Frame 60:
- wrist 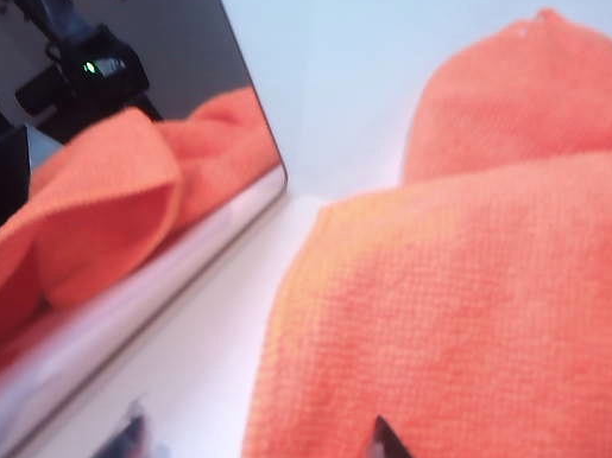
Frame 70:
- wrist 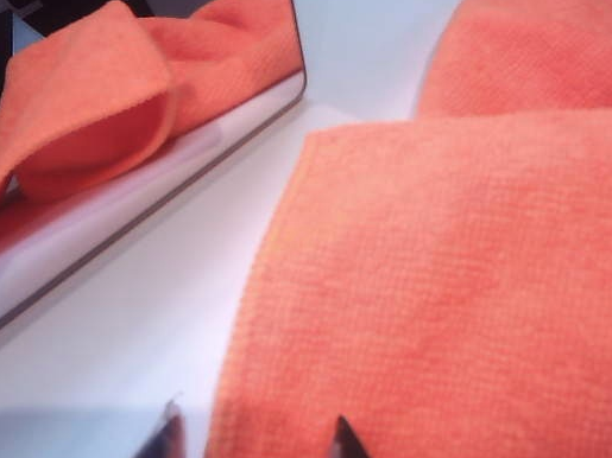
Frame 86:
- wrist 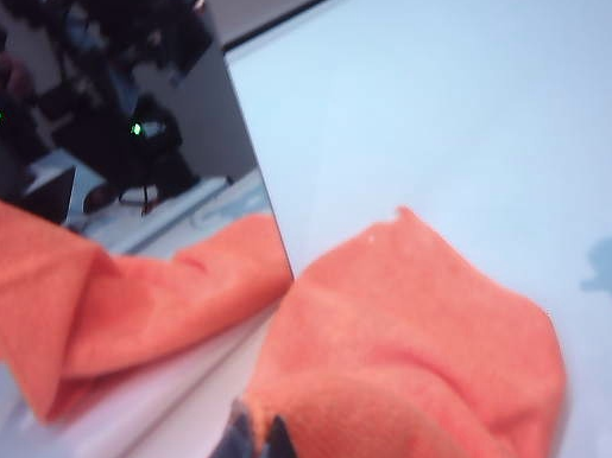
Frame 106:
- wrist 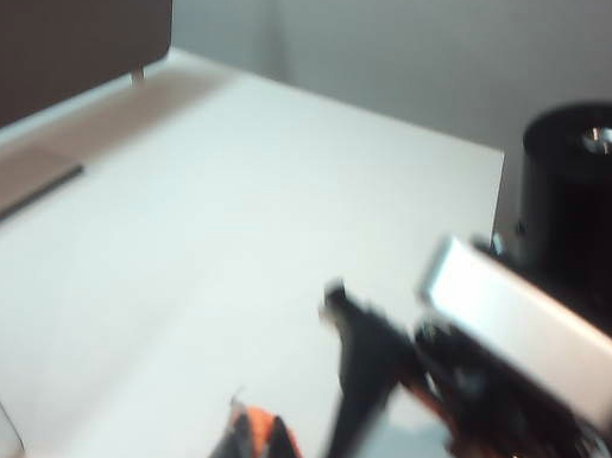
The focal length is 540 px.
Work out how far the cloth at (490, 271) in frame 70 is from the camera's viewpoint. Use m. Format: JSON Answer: {"estimate_m": 0.106}
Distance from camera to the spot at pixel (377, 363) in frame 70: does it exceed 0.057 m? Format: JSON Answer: {"estimate": true}
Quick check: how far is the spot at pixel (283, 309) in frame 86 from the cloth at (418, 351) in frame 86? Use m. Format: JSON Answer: {"estimate_m": 0.078}
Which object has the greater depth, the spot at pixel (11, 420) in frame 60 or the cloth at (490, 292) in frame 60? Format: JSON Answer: {"estimate": "spot at pixel (11, 420) in frame 60"}
